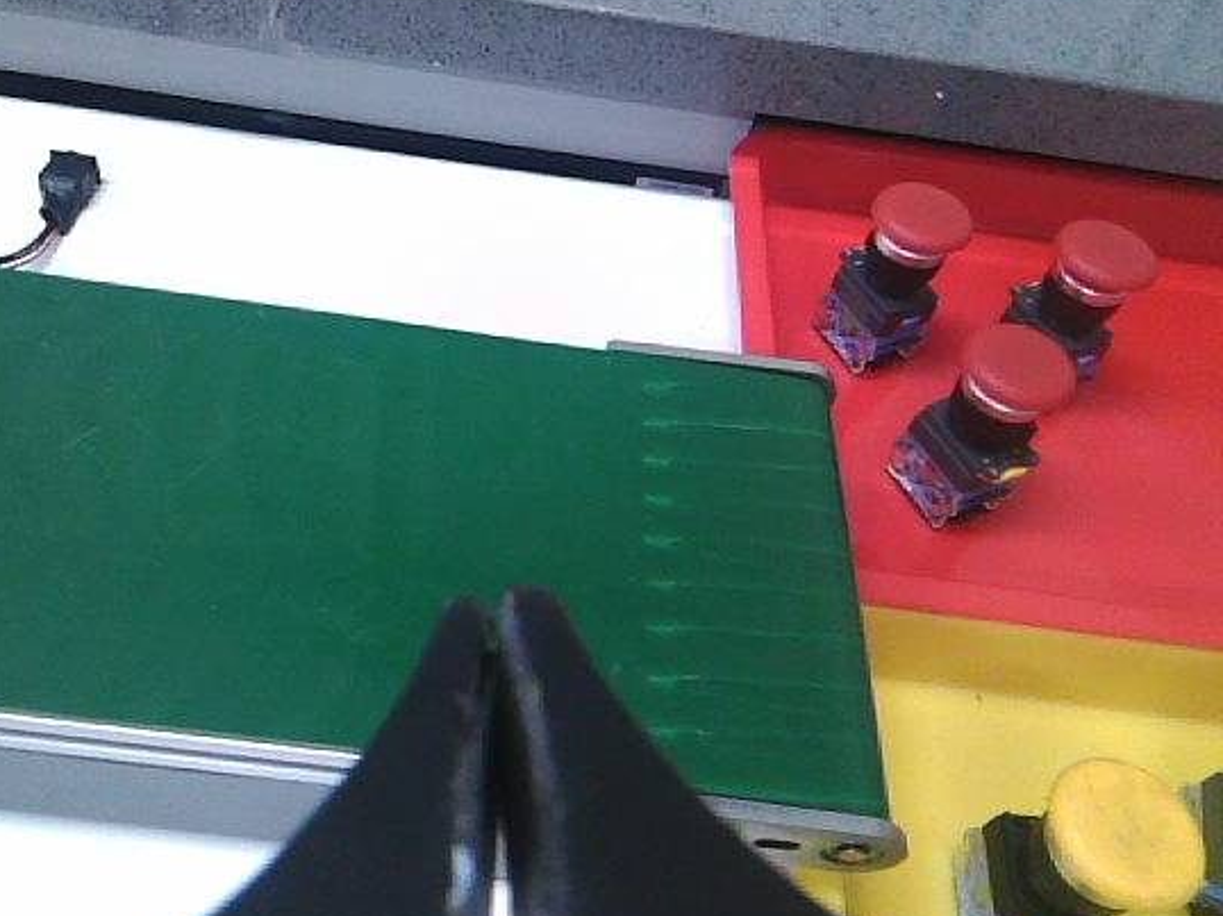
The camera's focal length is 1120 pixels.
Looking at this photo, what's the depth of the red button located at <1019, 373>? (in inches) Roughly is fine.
approximately 15 in
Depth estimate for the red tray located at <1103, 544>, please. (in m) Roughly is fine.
approximately 0.43 m
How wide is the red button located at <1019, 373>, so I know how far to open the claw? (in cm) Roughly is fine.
approximately 4 cm
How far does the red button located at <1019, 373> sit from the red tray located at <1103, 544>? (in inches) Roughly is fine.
approximately 4 in
